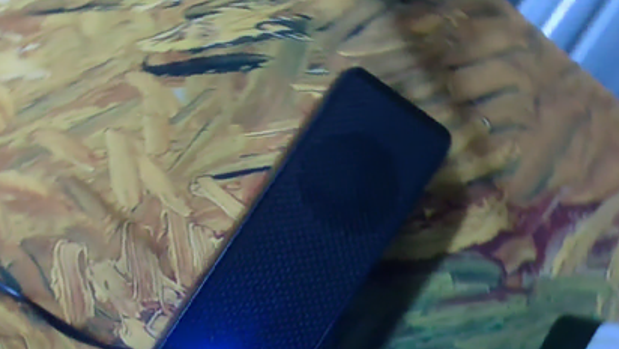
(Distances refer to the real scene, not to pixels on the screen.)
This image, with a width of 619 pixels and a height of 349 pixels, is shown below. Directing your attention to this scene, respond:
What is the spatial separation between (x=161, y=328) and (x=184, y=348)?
5.6 cm

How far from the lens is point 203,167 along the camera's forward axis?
332mm

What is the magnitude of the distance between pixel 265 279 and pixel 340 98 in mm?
82

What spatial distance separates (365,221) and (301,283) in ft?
0.123

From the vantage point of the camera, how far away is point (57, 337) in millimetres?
314

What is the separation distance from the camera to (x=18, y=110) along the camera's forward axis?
318 mm

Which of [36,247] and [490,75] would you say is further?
[490,75]

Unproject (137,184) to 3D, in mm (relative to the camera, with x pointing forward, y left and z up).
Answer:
(325, 84, -5)

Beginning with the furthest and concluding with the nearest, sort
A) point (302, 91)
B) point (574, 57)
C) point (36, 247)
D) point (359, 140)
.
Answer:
point (574, 57), point (302, 91), point (36, 247), point (359, 140)

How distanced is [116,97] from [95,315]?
0.347 feet

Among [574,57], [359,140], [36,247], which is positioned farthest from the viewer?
[574,57]

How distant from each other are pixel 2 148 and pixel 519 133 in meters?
0.257

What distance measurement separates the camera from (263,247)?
11.00 inches

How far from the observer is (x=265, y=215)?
28.0 centimetres

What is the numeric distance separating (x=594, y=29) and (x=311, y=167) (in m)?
0.187

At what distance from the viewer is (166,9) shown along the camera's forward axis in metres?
0.333

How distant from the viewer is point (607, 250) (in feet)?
1.187

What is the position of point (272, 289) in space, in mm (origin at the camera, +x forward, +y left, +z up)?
(280, 15, -48)

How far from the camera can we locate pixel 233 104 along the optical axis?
33.6cm

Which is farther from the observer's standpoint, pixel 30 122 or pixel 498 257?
pixel 498 257

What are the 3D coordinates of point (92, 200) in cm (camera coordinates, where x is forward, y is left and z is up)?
(32.1, 10.5, -1.3)

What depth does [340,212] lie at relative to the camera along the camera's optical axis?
28.6cm

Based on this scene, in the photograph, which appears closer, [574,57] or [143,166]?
[143,166]
